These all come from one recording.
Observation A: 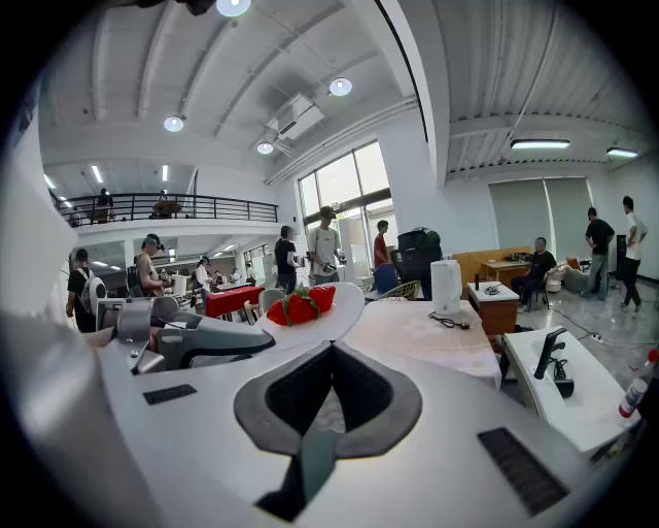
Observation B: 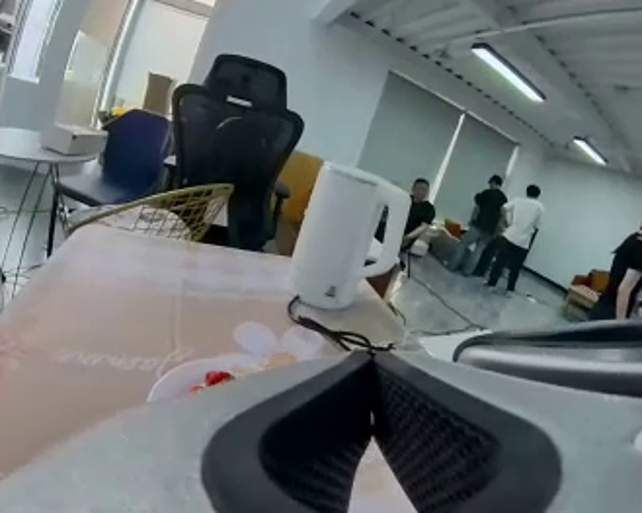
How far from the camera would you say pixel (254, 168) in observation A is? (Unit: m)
About 5.48 m.
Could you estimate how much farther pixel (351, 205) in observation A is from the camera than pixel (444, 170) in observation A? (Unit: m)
About 2.45 m.
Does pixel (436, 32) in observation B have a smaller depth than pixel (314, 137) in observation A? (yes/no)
Yes.
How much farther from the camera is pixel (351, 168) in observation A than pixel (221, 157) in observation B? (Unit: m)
3.59 m.
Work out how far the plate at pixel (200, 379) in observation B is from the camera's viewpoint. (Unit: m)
About 0.34 m.
